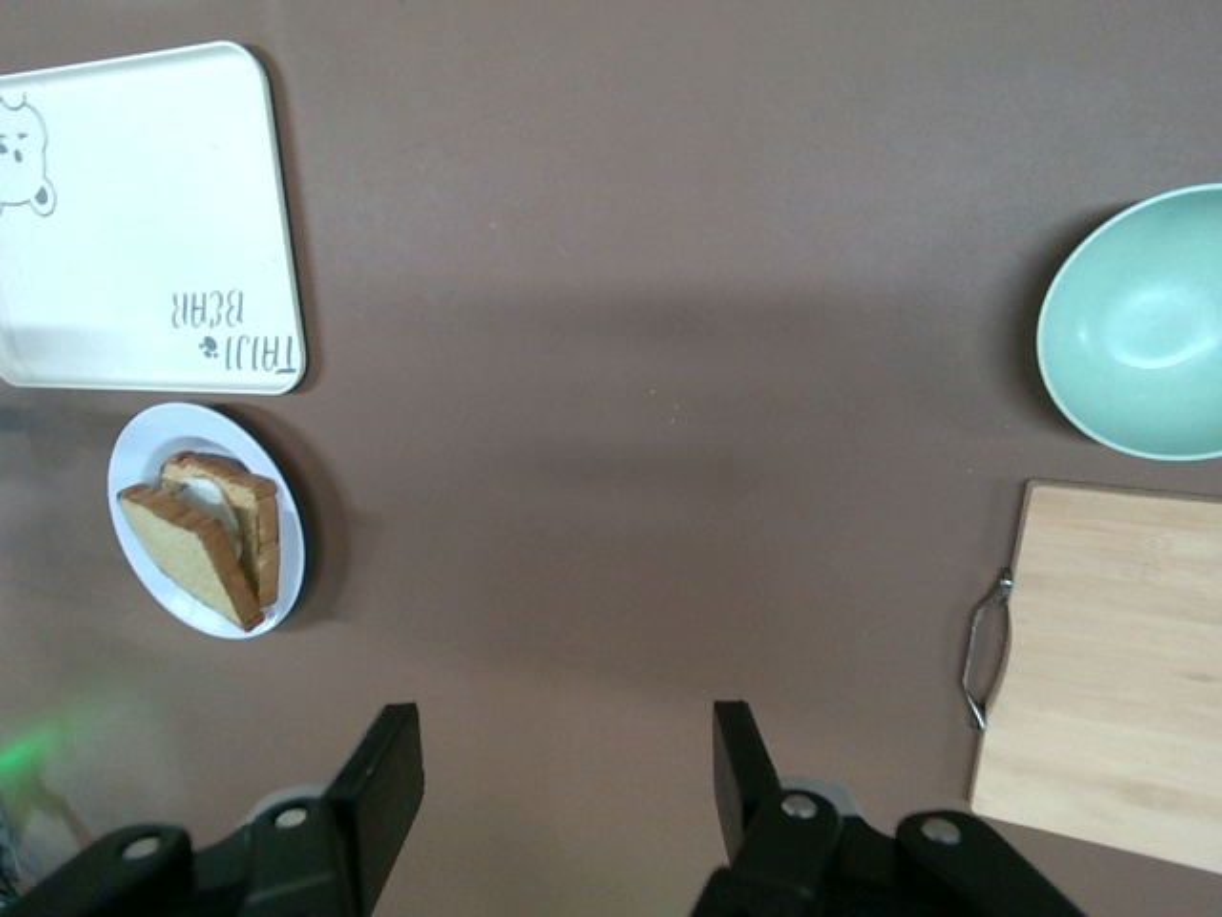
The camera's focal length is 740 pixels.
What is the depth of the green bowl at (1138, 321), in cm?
37.3
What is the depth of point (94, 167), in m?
0.63
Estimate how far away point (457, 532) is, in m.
0.60
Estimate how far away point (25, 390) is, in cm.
73.4
